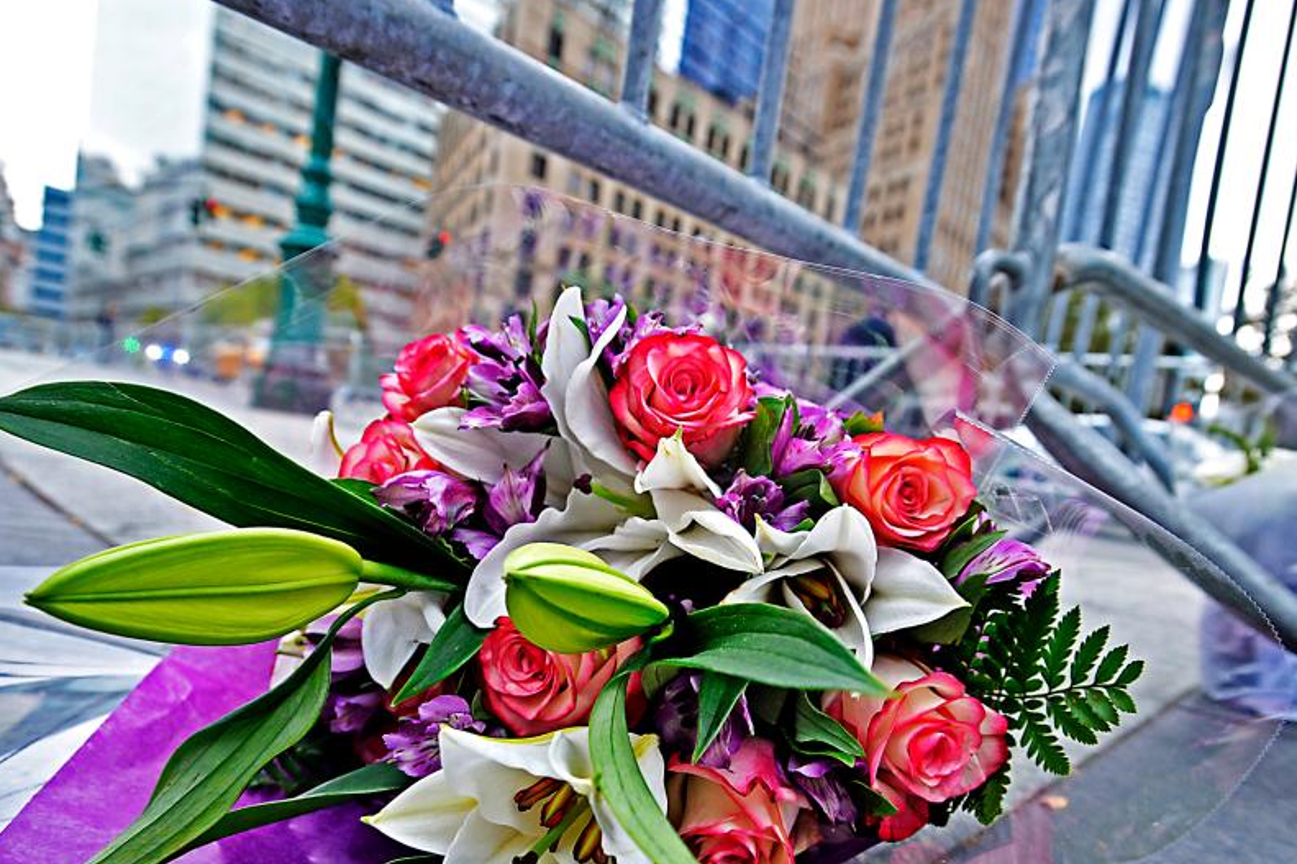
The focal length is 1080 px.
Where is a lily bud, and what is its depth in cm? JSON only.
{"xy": [205, 586], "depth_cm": 32.7}
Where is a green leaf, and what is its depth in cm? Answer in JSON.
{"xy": [207, 463], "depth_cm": 37.6}
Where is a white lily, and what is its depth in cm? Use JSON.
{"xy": [528, 848], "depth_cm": 38.5}
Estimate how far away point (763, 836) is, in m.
0.391
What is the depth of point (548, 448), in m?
0.463
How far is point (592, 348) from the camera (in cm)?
46.4
